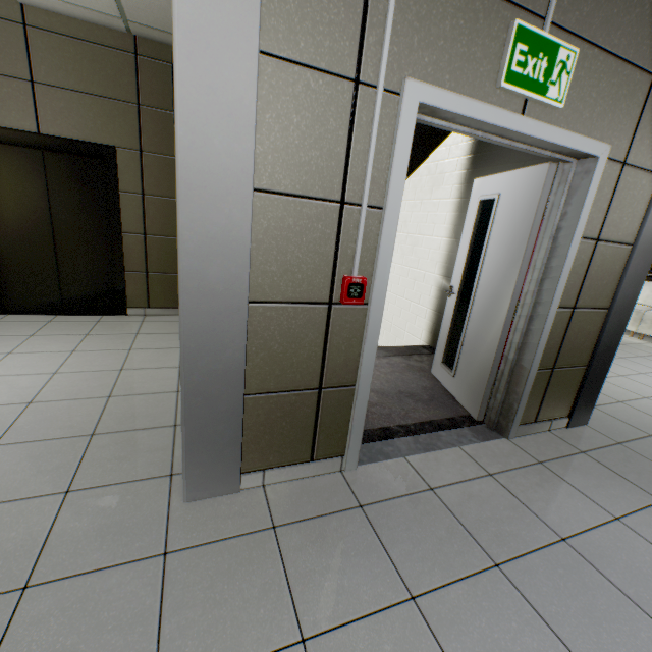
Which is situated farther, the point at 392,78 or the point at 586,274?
the point at 586,274

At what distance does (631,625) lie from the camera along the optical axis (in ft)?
4.64

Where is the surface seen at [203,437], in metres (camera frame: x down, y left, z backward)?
(0.57, 0.63, -1.67)

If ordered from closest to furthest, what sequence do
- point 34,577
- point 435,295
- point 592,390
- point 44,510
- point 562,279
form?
point 34,577
point 44,510
point 562,279
point 592,390
point 435,295

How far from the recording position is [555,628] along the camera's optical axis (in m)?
1.37

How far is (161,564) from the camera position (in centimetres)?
143

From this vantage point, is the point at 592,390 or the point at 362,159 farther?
the point at 592,390

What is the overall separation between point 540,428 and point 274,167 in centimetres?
294

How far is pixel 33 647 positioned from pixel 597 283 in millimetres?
3658

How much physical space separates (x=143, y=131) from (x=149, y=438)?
375cm

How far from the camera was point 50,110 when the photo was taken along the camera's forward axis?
11.9 feet

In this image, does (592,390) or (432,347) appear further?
(432,347)

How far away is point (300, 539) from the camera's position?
162 cm

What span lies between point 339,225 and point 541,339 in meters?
1.82

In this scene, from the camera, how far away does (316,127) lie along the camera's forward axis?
1427mm

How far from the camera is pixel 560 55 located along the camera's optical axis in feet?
5.63

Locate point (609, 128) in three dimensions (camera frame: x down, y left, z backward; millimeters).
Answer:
(-1232, -1773, -2037)

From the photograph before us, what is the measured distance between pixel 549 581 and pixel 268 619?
133cm

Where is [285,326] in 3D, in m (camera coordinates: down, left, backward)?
(0.00, 0.21, -1.67)

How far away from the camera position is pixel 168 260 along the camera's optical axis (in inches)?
178

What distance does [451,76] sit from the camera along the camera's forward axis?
61.9 inches

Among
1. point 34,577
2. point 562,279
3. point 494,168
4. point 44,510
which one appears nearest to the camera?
point 34,577

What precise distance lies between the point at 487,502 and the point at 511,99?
229cm
